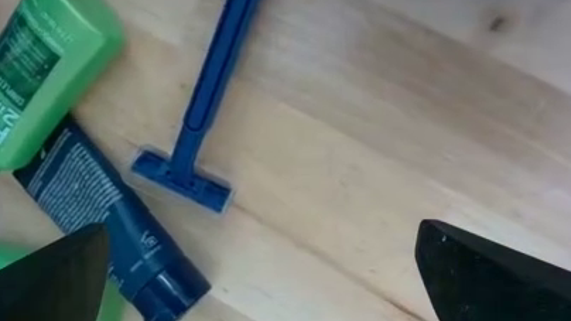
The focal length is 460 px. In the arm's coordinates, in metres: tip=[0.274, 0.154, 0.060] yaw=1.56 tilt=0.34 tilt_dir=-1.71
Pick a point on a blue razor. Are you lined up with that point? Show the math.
Blue razor: at (221, 72)
Spot straight below the gripper: (320, 164)
Gap right in the picture ≈ -0.034 m
Gap up in the picture ≈ 0.033 m
Picture right, in the arm's axes = (cos(yaw), sin(yaw)) = (cos(1.56), sin(1.56)) = (0.011, 1.000)
Picture up, in the arm's axes = (-sin(yaw), cos(yaw)) = (-1.000, 0.011)
Move = gap right × picture right + gap up × picture up = -0.034 × (0.011, 1.000) + 0.033 × (-1.000, 0.011) = (-0.033, -0.034) m
New position = tip + move = (0.274, 0.154) + (-0.033, -0.034) = (0.241, 0.120) m
Length of the move = √((-0.033)² + (-0.034)²) = 0.047 m
Lined up (within 0.02 m)? 0.047 ≥ 0.02, so no
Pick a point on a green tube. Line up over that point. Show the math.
Green tube: at (31, 64)
Spot straight below the gripper: (320, 164)
Gap right in the picture ≈ -0.100 m
Gap up in the picture ≈ 0.036 m
Picture right, in the arm's axes = (cos(yaw), sin(yaw)) = (cos(1.56), sin(1.56)) = (0.011, 1.000)
Picture up, in the arm's axes = (-sin(yaw), cos(yaw)) = (-1.000, 0.011)
Move = gap right × picture right + gap up × picture up = -0.100 × (0.011, 1.000) + 0.036 × (-1.000, 0.011) = (-0.037, -0.100) m
New position = tip + move = (0.274, 0.154) + (-0.037, -0.100) = (0.237, 0.054) m
Length of the move = √((-0.037)² + (-0.100)²) = 0.107 m
Lined up already (within 0.02 m)? 0.107 ≥ 0.02, so no
